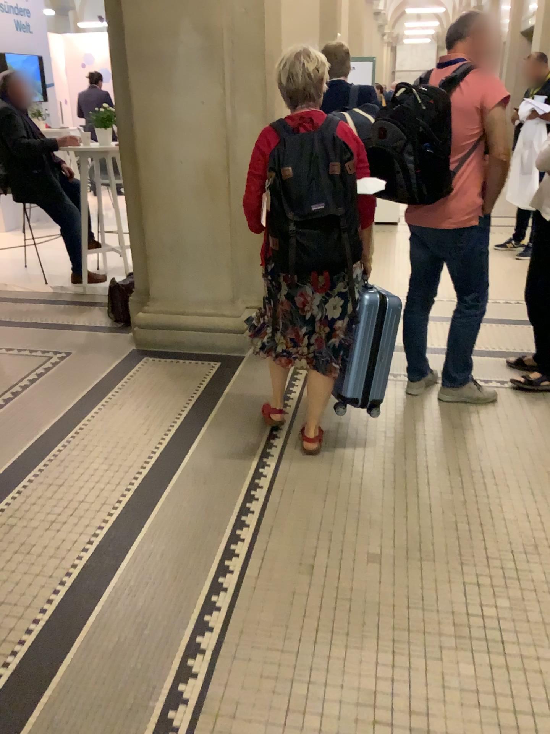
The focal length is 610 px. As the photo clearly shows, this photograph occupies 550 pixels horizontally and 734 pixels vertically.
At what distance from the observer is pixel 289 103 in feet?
7.43

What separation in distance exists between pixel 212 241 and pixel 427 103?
1506 millimetres

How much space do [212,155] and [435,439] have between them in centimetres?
194

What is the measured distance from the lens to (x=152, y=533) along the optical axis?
221 centimetres

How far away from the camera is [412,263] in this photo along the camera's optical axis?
302cm

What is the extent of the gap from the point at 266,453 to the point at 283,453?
0.08 m

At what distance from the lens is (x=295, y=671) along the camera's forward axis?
1668 millimetres

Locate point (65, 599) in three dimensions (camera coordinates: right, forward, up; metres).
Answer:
(-0.66, 1.92, -0.73)

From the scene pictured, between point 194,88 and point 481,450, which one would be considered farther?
point 194,88

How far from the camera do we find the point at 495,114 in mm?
2572

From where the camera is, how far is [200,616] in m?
1.85

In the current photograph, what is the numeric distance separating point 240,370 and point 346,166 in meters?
1.66

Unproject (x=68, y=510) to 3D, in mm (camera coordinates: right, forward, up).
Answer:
(-790, 2334, -554)

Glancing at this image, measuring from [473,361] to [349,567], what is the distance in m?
1.88

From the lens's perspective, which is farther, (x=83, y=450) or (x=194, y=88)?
(x=194, y=88)

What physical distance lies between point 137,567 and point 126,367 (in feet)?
5.77

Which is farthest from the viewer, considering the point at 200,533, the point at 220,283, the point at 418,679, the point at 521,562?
the point at 220,283

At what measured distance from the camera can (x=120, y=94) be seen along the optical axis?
3.35 meters

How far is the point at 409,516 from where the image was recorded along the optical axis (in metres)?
2.29

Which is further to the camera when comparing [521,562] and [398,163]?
[398,163]

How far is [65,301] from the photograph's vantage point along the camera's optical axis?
474 centimetres

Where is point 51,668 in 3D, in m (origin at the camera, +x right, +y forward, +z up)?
(-0.62, 1.68, -0.83)

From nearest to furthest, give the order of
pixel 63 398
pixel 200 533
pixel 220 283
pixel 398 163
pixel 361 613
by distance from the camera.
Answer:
1. pixel 361 613
2. pixel 200 533
3. pixel 398 163
4. pixel 63 398
5. pixel 220 283
